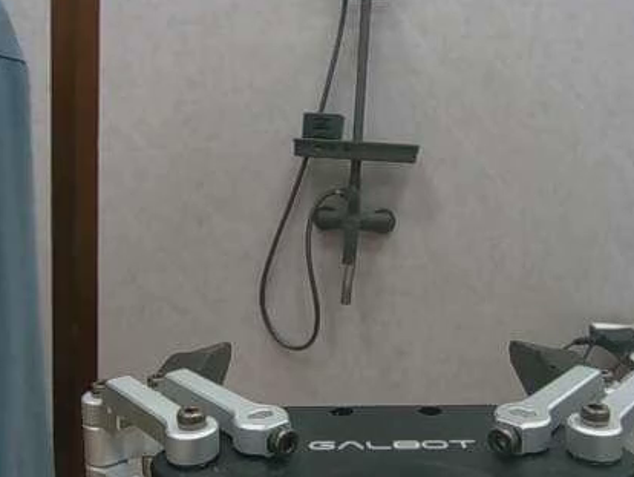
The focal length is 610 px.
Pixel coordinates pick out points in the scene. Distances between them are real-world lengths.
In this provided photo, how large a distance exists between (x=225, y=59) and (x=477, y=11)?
1.991 feet

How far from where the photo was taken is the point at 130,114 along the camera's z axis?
4.935 feet

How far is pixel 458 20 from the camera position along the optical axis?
4.508 ft

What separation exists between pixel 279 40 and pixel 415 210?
1.718 feet

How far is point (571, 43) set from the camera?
1.35 metres

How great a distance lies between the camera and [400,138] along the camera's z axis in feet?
4.68

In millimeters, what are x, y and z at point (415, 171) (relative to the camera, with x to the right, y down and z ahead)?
(237, -162, 1433)

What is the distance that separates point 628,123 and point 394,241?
0.61 m

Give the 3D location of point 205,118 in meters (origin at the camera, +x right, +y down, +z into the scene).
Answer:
(-0.272, -0.294, 1.481)

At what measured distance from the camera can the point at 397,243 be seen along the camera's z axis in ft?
4.79

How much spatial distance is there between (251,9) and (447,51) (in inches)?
18.85

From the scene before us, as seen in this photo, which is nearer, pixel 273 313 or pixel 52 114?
pixel 52 114

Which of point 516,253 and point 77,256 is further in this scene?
point 516,253

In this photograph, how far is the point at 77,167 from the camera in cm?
66.7

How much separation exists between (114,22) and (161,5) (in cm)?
12.8

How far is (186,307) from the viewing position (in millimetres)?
1549

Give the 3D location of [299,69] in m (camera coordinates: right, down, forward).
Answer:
(-0.042, -0.405, 1.436)

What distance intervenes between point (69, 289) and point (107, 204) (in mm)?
881

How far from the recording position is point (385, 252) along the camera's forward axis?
1467 millimetres

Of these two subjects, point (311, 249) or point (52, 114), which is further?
point (311, 249)

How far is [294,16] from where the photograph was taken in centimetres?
142.1
